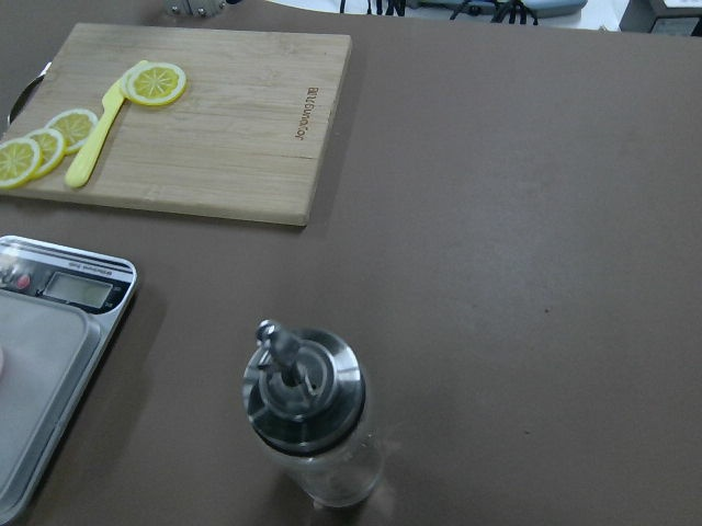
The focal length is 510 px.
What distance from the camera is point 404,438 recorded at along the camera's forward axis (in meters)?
0.355

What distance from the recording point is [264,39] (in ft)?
1.812

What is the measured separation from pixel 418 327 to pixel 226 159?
0.237 metres

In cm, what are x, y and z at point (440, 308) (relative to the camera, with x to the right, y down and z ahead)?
(7.0, 3.7, 40.1)

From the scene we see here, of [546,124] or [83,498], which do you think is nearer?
[83,498]

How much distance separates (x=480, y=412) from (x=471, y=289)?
0.097 meters

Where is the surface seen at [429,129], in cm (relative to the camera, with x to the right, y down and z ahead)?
(7.5, -12.8, 49.3)

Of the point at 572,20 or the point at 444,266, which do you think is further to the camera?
the point at 572,20

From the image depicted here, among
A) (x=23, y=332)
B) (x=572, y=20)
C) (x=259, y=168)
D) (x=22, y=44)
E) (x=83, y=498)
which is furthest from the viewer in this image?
(x=572, y=20)

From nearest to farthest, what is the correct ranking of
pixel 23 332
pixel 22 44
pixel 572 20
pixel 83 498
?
1. pixel 83 498
2. pixel 23 332
3. pixel 22 44
4. pixel 572 20

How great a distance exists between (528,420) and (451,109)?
304mm

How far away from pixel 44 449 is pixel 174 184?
23.6cm

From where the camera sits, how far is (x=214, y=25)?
1.936 feet

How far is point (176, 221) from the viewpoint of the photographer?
1.515 feet

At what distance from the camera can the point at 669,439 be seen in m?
0.341

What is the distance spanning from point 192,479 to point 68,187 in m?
0.292

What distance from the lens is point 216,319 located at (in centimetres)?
41.0

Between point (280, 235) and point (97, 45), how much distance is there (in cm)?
33.8

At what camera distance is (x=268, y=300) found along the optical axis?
0.415 metres

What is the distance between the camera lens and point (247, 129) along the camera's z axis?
1.604ft

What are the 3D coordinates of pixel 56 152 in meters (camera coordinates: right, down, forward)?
(-0.282, -0.104, 0.482)

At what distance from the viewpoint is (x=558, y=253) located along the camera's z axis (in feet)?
1.367

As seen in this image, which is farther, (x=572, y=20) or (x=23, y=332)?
(x=572, y=20)
